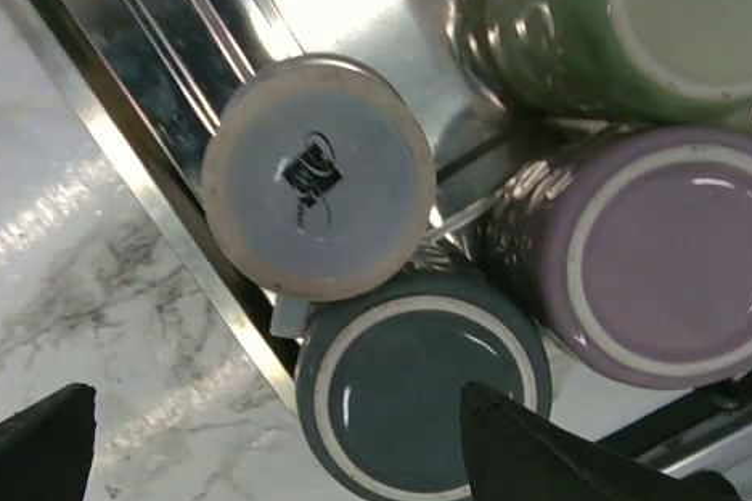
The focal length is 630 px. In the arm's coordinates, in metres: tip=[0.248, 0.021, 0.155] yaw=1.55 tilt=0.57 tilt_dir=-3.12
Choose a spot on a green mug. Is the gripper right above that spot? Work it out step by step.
Green mug: pixel (648, 24)
Spot straight below the gripper: (296, 267)
Gap right in the image: about 0.099 m
Gap up in the image: about 0.087 m
Image right, in the arm's axes = (cos(yaw), sin(yaw)) = (cos(1.55), sin(1.55)) = (0.021, 1.000)
Image up, in the arm's axes = (-sin(yaw), cos(yaw)) = (-1.000, 0.021)
Move = gap right * image right + gap up * image up = 0.099 * (0.021, 1.000) + 0.087 * (-1.000, 0.021) = (-0.085, 0.101) m
New position = tip + move = (0.248, 0.021) + (-0.085, 0.101) = (0.163, 0.122) m
Distance to move = sqrt((-0.085)^2 + 0.101^2) = 0.132 m
Lined up (within 0.02 m)? 0.132 >= 0.02, so no
